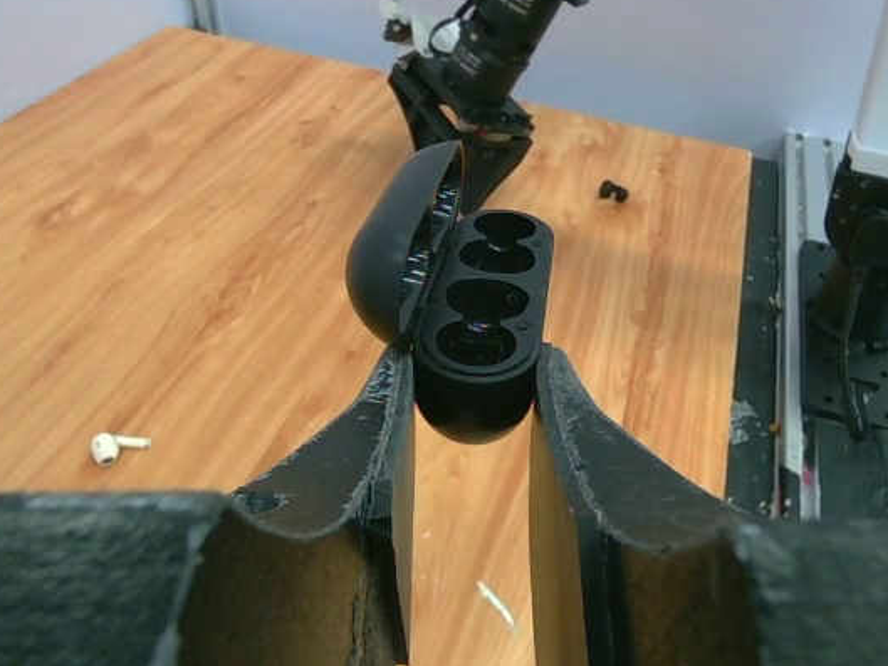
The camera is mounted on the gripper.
How wide should I open the fingers to get around the small black oval case @ (445, 274)? Roughly is fine. Tell me briefly.
About 4cm across.
Which one is closer up, the small black oval case @ (445, 274) or the earbud @ (109, 445)? Tell me briefly.
That would be the small black oval case.
